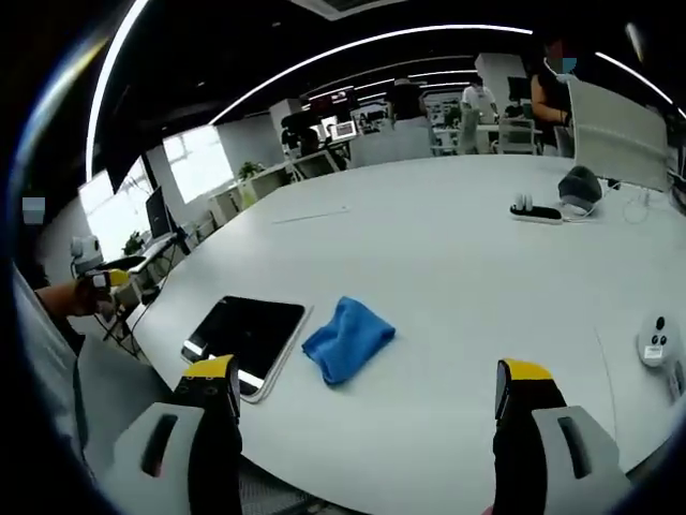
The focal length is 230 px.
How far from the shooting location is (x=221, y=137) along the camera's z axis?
4.277 metres

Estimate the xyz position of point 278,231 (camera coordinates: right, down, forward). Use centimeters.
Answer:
(-23.0, -9.0, 64.9)

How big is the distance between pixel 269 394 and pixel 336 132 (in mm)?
3285

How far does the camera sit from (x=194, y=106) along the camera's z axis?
2.959 m

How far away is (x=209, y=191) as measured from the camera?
4192 mm

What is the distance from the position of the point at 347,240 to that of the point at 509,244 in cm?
31.3

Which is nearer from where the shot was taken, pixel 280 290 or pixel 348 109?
pixel 280 290

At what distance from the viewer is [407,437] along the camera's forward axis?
14.3 cm

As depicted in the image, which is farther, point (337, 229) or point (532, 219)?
point (337, 229)

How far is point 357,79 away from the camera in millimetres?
3942

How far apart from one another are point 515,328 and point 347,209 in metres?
0.522

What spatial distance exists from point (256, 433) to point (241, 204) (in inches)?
185.84

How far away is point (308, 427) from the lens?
17.0cm

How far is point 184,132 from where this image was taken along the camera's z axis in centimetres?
342.2

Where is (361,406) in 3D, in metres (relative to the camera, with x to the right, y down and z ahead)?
(0.007, 0.136, 0.181)

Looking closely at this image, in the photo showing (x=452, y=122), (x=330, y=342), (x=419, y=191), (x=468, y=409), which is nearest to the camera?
(x=468, y=409)

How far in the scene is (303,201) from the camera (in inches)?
33.55

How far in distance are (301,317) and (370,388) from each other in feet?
0.487

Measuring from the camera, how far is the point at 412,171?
83.0cm

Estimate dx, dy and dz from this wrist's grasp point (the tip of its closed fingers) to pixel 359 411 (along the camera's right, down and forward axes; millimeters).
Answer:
(-6, 84, 48)

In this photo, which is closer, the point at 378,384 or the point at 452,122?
the point at 378,384

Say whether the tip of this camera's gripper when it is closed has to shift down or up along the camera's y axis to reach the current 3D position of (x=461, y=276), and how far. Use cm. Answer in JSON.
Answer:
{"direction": "up", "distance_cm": 3.4}

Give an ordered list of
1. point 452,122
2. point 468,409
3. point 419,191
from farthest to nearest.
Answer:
1. point 452,122
2. point 419,191
3. point 468,409

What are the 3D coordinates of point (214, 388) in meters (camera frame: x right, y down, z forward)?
(-0.057, 0.052, 0.068)

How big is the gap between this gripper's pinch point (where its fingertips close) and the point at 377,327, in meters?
0.112

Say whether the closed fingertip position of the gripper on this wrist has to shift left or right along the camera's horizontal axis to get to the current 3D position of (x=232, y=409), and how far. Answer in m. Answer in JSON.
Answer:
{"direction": "left", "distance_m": 0.062}

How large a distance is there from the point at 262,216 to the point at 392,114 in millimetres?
1946
